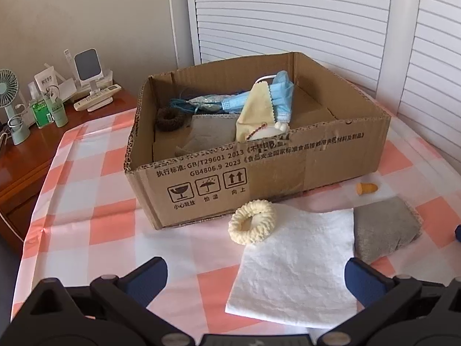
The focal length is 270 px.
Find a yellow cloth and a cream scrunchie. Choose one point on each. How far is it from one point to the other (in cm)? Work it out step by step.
Yellow cloth: pixel (258, 110), depth ≈ 31.3 cm
Cream scrunchie: pixel (258, 232), depth ≈ 22.4 cm
Offset in the image plane ≈ 13.1 cm
Depth offset = 31.3 - 22.4 = 8.9 cm
Total distance = √(offset in the image plane² + depth offset²) = √(13.1² + 8.9²) = 15.8 cm
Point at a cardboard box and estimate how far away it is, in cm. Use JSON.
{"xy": [335, 141], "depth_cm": 23.5}
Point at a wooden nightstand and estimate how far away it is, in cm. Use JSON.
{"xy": [25, 164], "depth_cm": 43.5}
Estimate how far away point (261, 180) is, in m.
0.241
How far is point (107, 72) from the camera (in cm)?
70.1
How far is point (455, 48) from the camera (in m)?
0.282
